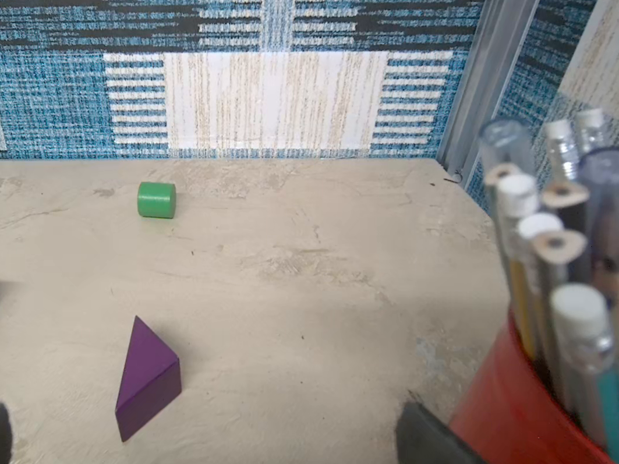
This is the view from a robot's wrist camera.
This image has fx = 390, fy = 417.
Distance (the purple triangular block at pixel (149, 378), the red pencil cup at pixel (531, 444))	16 cm.
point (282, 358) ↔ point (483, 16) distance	41 cm.
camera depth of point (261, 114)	48 cm.
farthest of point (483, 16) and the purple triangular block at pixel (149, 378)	Point (483, 16).
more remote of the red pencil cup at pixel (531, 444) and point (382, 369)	Point (382, 369).
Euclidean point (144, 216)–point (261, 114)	20 cm.
